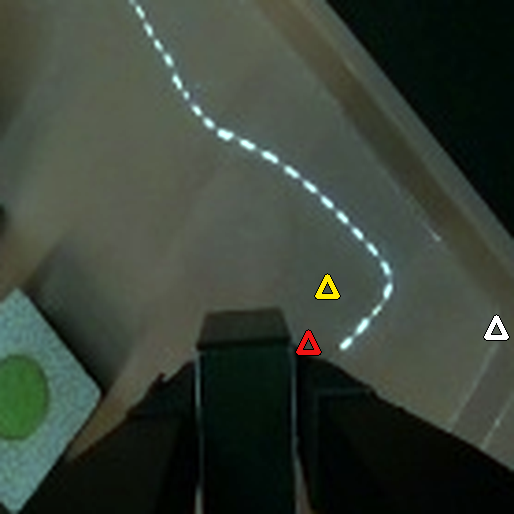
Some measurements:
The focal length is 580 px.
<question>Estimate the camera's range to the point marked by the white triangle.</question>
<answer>233 mm</answer>
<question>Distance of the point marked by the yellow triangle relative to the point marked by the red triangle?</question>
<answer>18 mm</answer>
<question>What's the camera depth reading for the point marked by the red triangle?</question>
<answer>230 mm</answer>
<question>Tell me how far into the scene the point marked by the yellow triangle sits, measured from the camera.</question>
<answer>230 mm</answer>
